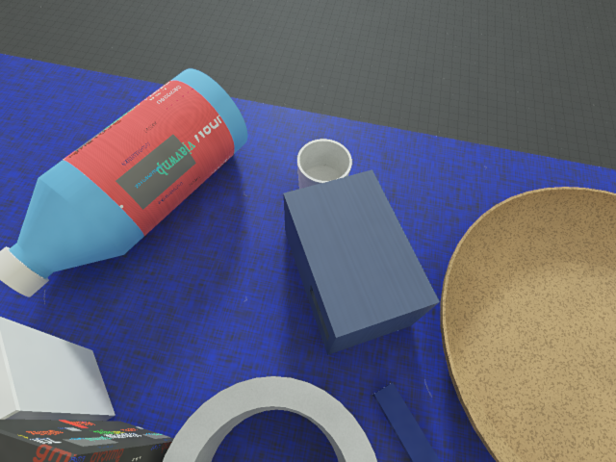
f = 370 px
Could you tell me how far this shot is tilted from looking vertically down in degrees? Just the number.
27

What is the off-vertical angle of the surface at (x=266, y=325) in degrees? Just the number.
90

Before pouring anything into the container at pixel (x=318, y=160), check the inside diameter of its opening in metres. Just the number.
0.037

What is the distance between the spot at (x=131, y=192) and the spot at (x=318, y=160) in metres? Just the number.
0.140

